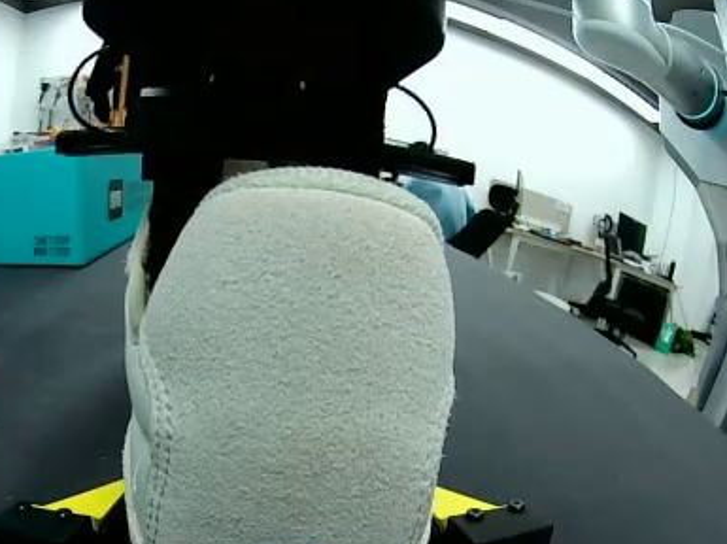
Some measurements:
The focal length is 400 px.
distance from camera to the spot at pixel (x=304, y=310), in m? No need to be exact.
0.06 metres.
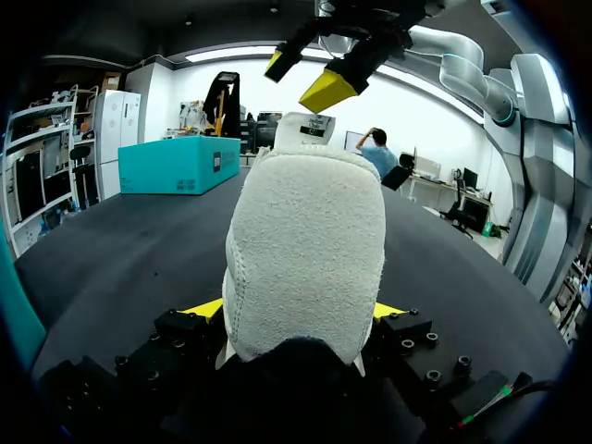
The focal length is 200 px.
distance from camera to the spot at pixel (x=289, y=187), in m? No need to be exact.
0.06 metres.
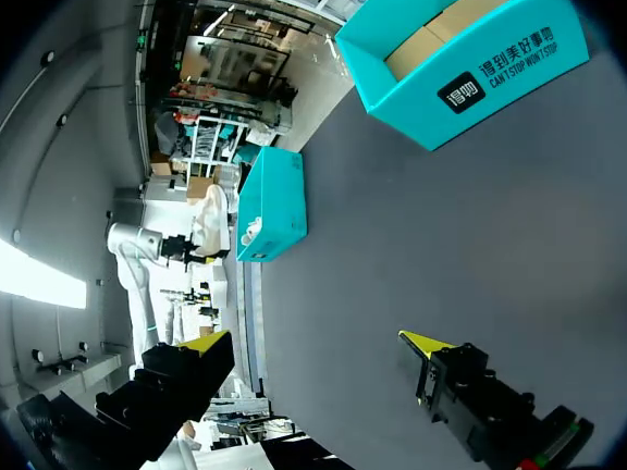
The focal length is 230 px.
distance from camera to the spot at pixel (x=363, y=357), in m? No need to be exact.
0.41 metres.
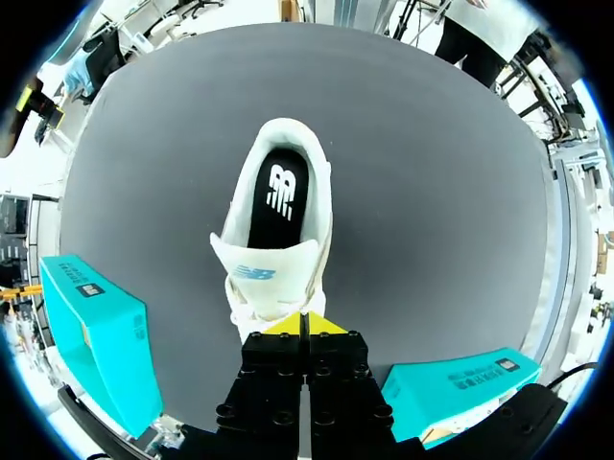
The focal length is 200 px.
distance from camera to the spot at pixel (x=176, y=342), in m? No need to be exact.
0.26 metres.
